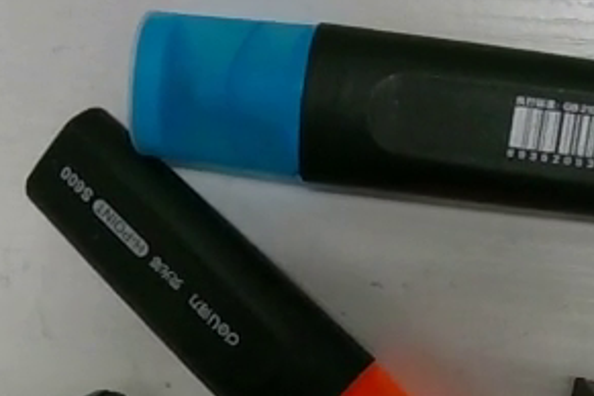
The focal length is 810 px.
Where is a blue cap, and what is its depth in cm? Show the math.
Pixel: (217, 80)
Endpoints: (209, 165), (228, 19)
Apparent size = √((228 - 209)² + (165 - 19)²) = 147 px
Physical size ≈ 2.5 cm
Distance = focal length × physical size / apparent size = 810 × 2.5 / 147 = 13.8 cm
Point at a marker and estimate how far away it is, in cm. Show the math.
Pixel: (280, 364)
Endpoints: (204, 383), (299, 288)
Apparent size = √((299 - 204)² + (383 - 288)²) = 134 px
Physical size ≈ 2.5 cm
Distance = focal length × physical size / apparent size = 810 × 2.5 / 134 = 15.1 cm
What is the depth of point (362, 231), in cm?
15.4
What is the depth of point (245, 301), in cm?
14.6
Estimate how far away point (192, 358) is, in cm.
15.0
